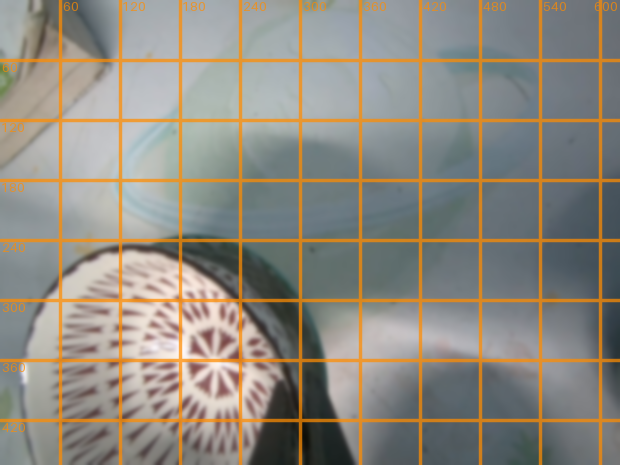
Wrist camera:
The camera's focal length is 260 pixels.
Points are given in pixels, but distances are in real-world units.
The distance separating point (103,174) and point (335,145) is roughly 179 millimeters.
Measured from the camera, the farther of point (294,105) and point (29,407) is point (294,105).
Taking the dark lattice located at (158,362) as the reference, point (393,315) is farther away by 34 millimeters.
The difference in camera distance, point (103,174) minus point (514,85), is 32 millimeters.
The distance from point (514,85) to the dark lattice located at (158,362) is 238 millimeters.
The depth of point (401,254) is 159 millimeters.
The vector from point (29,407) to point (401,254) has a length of 186 millimeters.
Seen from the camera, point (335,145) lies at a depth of 170 millimeters.
